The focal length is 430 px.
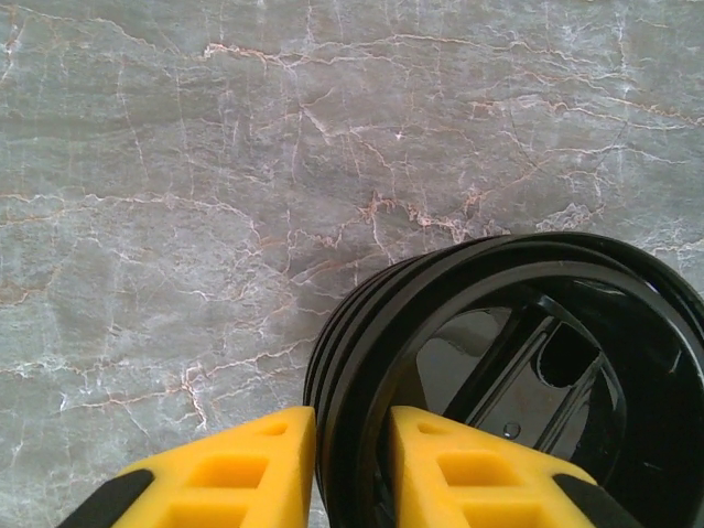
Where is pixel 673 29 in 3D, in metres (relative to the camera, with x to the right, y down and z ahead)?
(0.119, -0.087, 0.162)

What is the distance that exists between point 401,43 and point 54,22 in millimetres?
123

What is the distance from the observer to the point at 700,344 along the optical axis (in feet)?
0.319

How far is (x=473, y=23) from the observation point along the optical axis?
0.518 feet

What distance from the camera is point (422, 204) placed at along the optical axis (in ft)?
0.510

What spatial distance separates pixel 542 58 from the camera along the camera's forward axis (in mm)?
159

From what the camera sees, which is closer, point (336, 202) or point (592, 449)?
point (592, 449)

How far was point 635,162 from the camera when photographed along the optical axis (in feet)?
0.524

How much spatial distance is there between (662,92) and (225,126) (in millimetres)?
161

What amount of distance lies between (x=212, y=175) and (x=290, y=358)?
0.230 feet

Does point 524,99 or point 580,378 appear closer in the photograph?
point 580,378

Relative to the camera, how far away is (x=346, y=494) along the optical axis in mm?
88

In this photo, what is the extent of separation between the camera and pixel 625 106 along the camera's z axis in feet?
0.525

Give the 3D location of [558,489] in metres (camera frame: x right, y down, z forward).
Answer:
(0.028, 0.031, 0.059)

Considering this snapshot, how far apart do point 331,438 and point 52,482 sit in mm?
123

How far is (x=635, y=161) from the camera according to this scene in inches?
6.29

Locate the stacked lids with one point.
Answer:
[462, 319]
